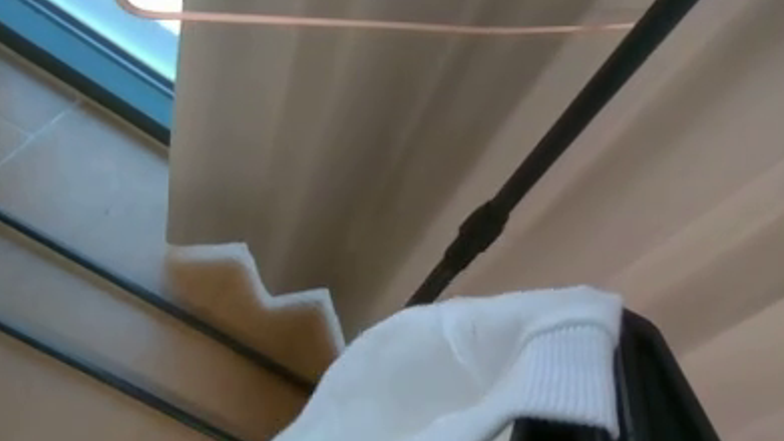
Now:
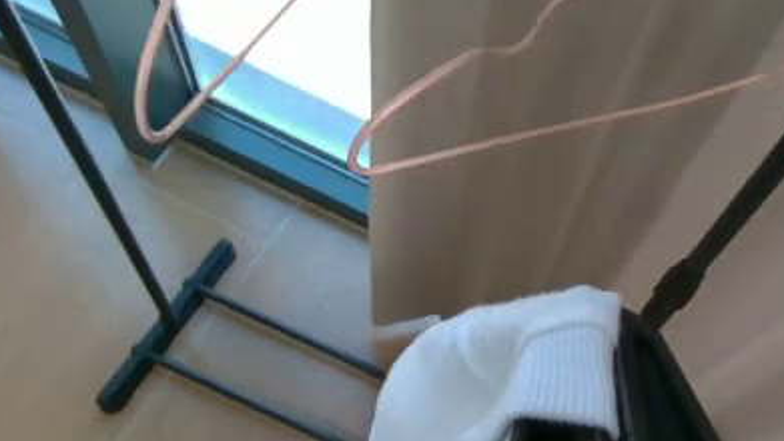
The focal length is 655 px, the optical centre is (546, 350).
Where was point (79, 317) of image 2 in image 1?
out of view
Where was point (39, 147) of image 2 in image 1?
out of view
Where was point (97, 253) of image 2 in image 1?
out of view
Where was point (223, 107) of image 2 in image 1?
out of view
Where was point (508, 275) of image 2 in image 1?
[322, 207]
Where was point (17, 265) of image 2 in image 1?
out of view
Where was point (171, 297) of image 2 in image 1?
out of view
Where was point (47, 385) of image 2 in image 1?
out of view
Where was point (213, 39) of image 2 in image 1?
out of view
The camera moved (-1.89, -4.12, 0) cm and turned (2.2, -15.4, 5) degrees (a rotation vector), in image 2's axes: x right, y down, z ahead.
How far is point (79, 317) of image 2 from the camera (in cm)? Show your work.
Same point in image 1: out of view, so can't triangulate
Depth ≈ 127.0 cm
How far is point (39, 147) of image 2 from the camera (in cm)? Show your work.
Same point in image 1: out of view, so can't triangulate
Depth ≈ 137.9 cm
